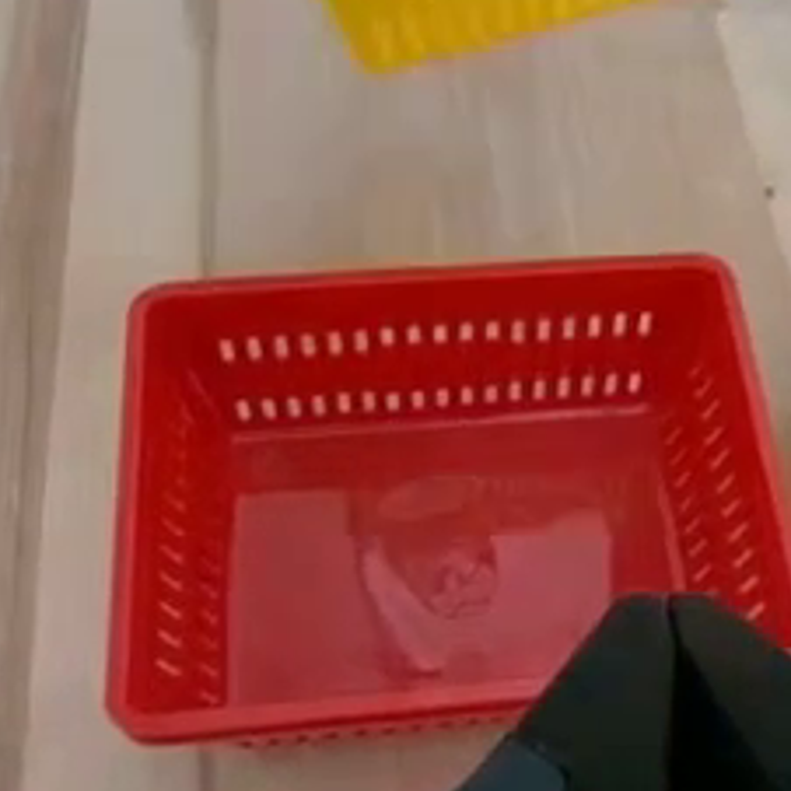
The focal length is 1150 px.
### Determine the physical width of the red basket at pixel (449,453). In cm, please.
About 14.6 cm.

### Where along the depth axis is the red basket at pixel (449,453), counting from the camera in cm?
About 32.7 cm.

